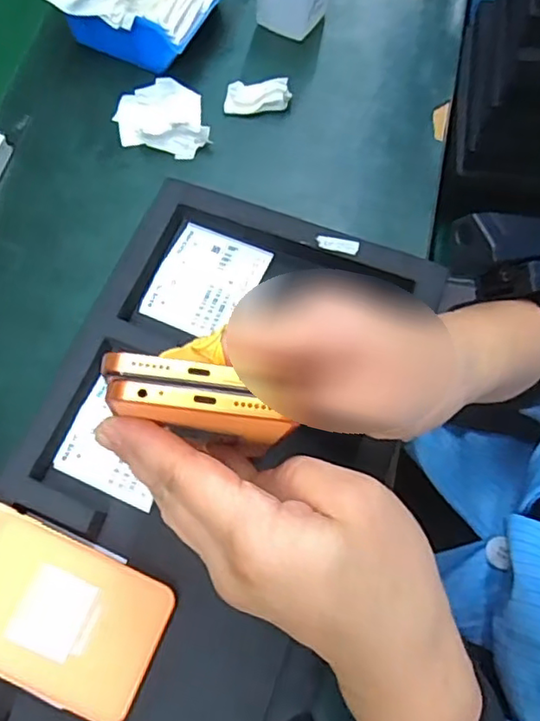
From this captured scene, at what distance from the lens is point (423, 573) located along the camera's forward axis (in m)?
0.231

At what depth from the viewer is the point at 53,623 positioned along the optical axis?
34.0cm

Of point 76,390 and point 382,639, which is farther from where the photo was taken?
point 76,390

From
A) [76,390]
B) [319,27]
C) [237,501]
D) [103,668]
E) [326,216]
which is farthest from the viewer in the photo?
[319,27]

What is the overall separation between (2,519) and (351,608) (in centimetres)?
22.7

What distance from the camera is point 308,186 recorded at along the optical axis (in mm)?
466

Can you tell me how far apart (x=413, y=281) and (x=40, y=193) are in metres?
0.307

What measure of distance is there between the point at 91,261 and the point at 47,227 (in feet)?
0.163

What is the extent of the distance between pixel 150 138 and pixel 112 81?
8.6 centimetres

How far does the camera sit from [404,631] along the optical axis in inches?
8.81

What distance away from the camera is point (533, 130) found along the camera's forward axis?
0.539 m

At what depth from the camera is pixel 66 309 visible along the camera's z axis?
0.437 metres

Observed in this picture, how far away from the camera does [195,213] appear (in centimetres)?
43.5

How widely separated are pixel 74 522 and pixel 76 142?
31.8 centimetres

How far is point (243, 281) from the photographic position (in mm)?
429

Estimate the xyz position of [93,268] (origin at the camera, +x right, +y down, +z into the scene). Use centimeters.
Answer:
(-13.9, -7.4, 45.0)

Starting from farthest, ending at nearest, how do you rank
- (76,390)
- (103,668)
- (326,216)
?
(326,216) → (76,390) → (103,668)

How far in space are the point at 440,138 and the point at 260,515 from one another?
396mm

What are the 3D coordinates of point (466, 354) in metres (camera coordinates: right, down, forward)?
(0.092, -0.005, 0.282)

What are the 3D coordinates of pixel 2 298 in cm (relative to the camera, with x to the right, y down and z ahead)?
(-20.5, -4.9, 44.0)

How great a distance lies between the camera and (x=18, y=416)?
409 millimetres

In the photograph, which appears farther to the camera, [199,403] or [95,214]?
[95,214]

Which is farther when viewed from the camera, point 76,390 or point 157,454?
point 76,390
